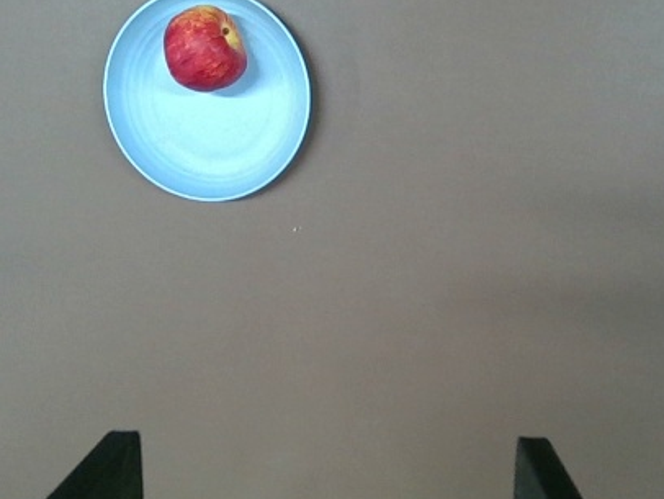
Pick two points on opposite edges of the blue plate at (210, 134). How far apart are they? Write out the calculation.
True size: about 20.0 cm
Edge pixels: (103, 94), (311, 94)
Size in pixels = 311 - 103 = 208 px
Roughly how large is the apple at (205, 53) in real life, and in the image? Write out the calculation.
True size: about 6.7 cm
Edge pixels: (190, 8), (217, 89)
Size in pixels = sqrt((217 - 190)^2 + (89 - 8)^2) = 85 px
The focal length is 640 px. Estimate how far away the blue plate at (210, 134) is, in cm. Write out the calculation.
Depth = focal length * true size / size in pixels = 640 * 20.0 / 208 = 61.5 cm
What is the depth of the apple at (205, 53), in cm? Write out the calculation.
Depth = focal length * true size / size in pixels = 640 * 6.7 / 85 = 50.4 cm
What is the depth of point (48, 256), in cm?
66.9
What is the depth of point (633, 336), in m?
0.645
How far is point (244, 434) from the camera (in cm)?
69.9
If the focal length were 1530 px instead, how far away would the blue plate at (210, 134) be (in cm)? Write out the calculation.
Depth = focal length * true size / size in pixels = 1530 * 20.0 / 208 = 147.1 cm
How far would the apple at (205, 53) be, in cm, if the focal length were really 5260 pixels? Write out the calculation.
Depth = focal length * true size / size in pixels = 5260 * 6.7 / 85 = 414.6 cm
